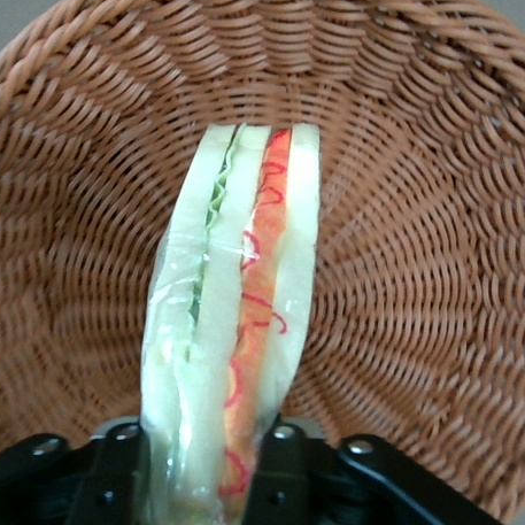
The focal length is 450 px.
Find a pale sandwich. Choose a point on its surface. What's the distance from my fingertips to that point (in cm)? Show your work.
Where the fingertips would meet: at (219, 397), depth ≈ 16.3 cm
Pale sandwich: at (228, 354), depth ≈ 13.2 cm
Forward = object depth − fingertip depth = 13.2 − 16.3 = -3.1 cm
Right of the fingertips ≈ 0.5 cm
Down from the fingertips ≈ -2.3 cm
Distance = √(forward² + right² + down²) = √((-3.1)² + 0.5² + (-2.3)²) = 3.9 cm
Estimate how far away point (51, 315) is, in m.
0.228
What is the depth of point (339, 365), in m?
0.233
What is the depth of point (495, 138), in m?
0.182
